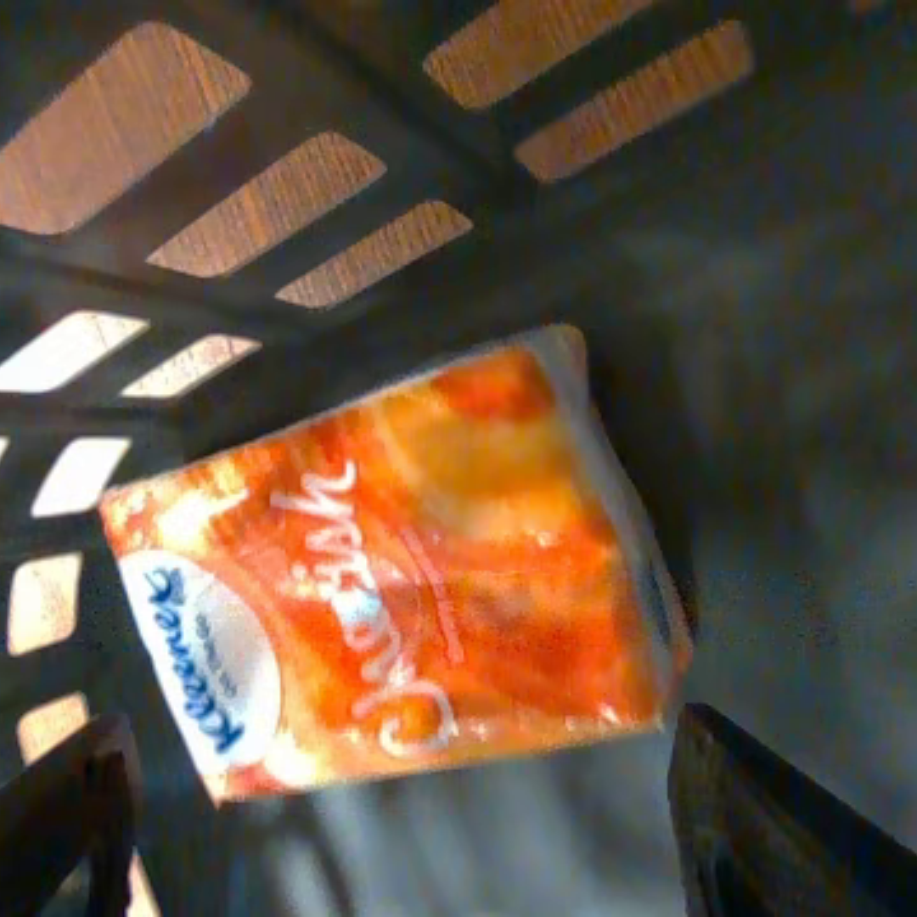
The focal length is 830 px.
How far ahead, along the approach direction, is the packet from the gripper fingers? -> 1.8 cm
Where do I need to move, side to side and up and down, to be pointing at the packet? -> Right 0.0 cm / up 0.8 cm
